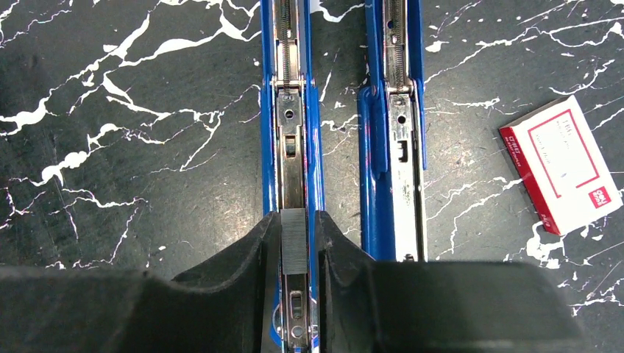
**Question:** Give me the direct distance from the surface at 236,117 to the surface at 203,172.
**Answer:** 37 millimeters

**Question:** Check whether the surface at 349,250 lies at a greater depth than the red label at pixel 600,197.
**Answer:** no

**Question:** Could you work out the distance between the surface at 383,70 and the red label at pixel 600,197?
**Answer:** 141 millimeters

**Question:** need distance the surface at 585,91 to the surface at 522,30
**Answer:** 52 millimeters

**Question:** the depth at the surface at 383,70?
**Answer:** 157 millimeters

